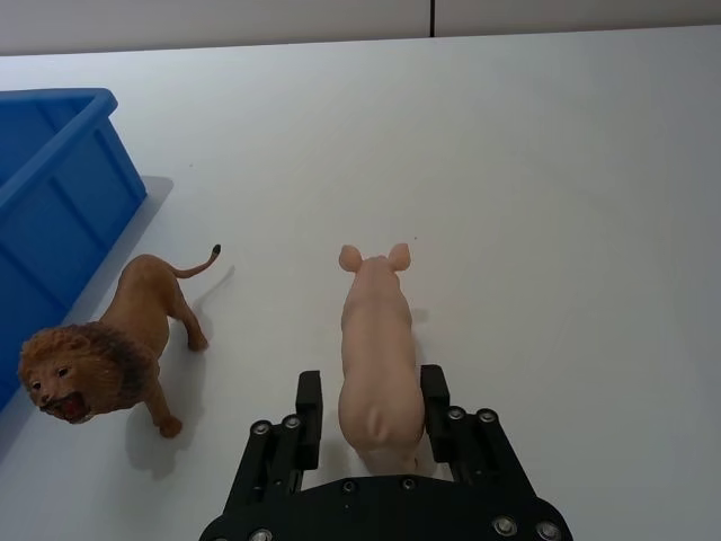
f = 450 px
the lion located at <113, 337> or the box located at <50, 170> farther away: The box
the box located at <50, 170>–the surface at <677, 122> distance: 39.3 centimeters
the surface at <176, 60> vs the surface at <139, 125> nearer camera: The surface at <139, 125>
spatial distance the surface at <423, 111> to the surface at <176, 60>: 28.9 centimeters
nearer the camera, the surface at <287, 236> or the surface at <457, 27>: The surface at <287, 236>
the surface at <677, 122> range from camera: 30.8 centimeters
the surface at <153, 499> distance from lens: 17.4 centimeters
